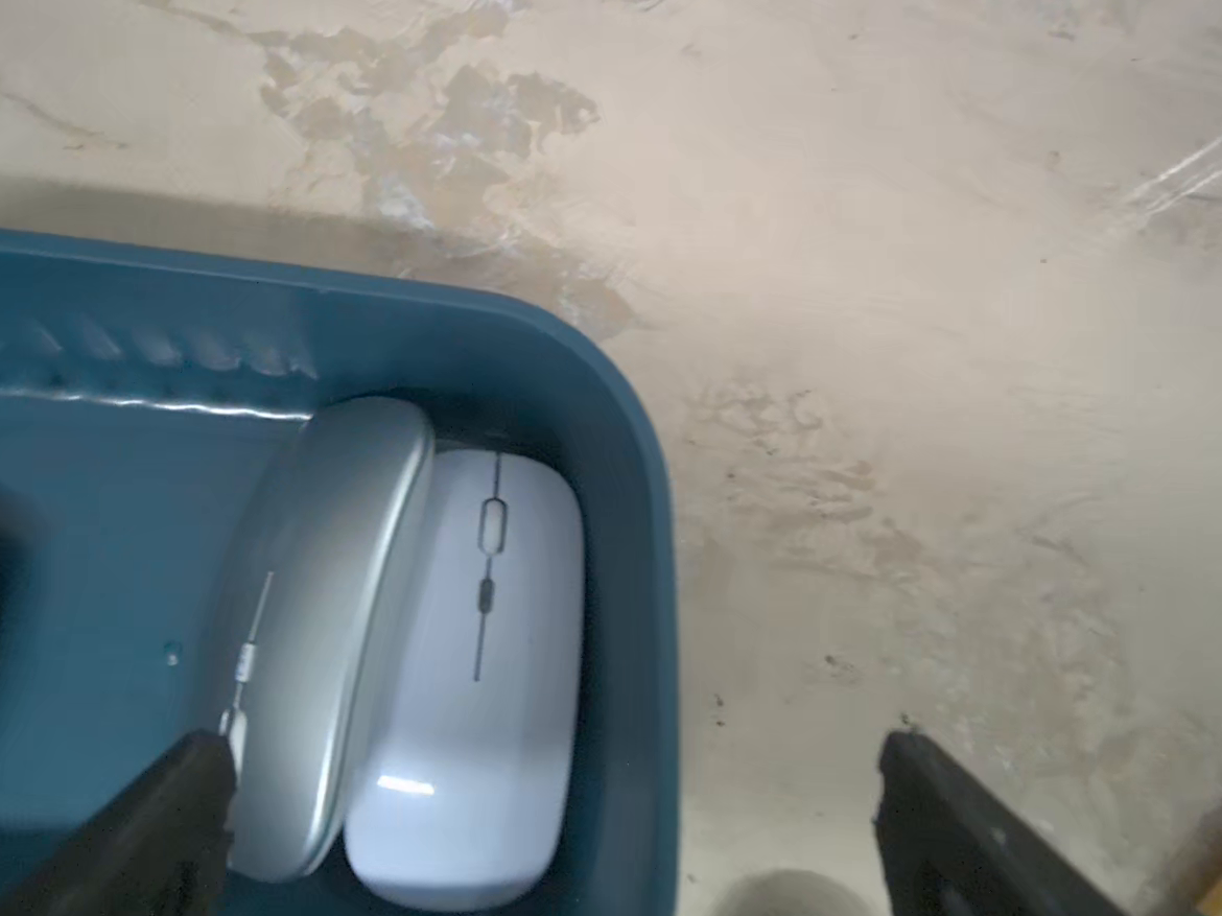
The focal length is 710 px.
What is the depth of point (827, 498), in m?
0.250
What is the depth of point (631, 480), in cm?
17.8
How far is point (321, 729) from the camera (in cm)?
15.9
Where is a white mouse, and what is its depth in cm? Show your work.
Pixel: (453, 821)
Edge pixels: (398, 666), (576, 709)
Size in pixels = √((576 - 398)² + (709 - 666)²) = 183 px
Actual size ≈ 4.8 cm
Depth = focal length × actual size / size in pixels = 710 × 4.8 / 183 = 18.6 cm
